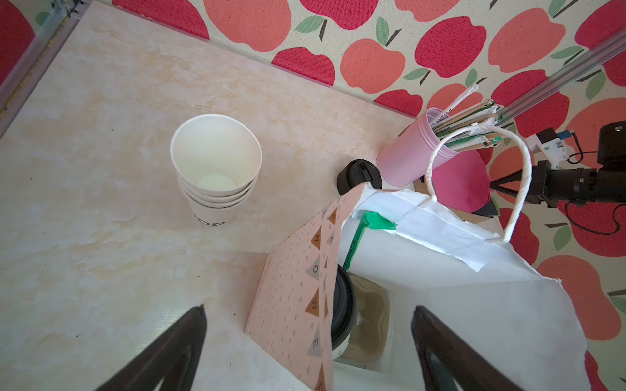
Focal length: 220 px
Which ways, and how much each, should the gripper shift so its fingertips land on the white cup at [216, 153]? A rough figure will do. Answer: left 120 millimeters; up 0 millimeters; forward 212 millimeters
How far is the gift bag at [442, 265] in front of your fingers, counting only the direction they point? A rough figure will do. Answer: about 119 millimeters
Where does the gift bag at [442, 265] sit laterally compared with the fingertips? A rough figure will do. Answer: right 148 millimeters
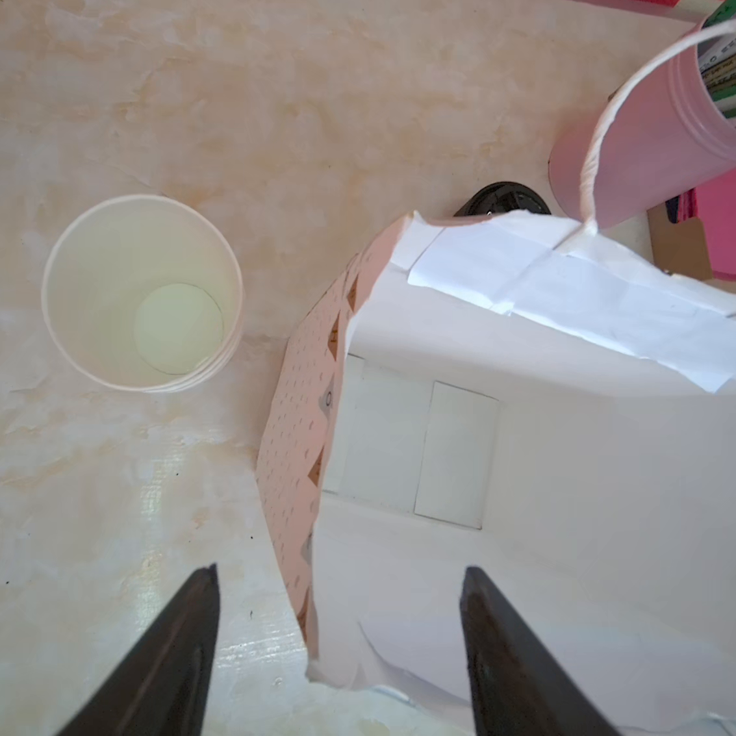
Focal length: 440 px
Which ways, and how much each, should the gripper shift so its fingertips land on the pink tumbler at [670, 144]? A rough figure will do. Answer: right 261 millimeters; up 61 millimeters; forward 309 millimeters
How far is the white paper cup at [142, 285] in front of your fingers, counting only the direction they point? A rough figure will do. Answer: about 207 millimeters
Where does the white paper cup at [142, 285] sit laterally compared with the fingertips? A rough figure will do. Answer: left 128 millimeters
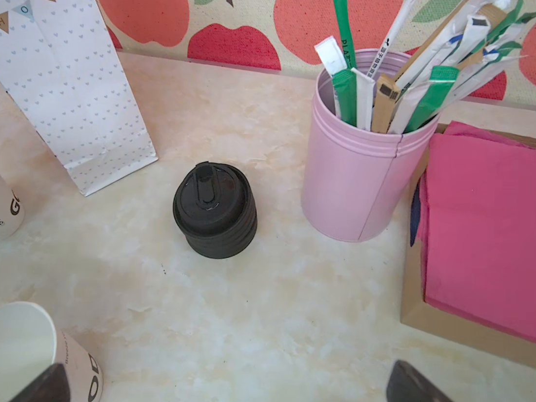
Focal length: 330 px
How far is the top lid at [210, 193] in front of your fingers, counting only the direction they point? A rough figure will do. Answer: about 254 millimeters
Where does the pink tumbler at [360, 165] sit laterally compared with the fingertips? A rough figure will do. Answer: right 115 millimeters
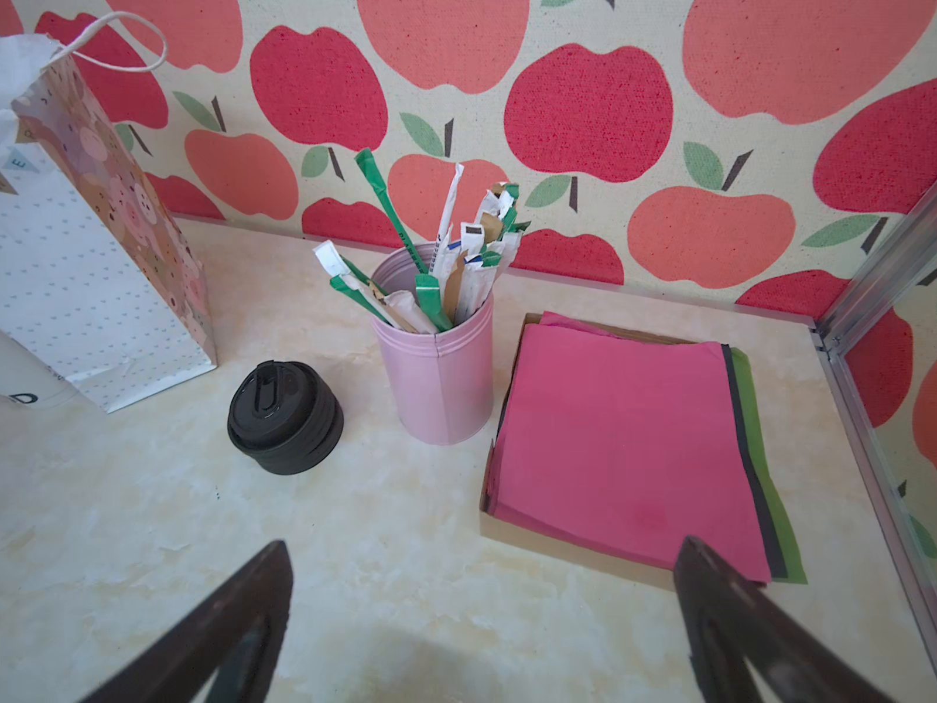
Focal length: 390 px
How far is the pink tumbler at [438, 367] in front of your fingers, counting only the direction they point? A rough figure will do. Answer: about 209 millimeters
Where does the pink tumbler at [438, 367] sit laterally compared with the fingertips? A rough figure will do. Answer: left 33 millimeters
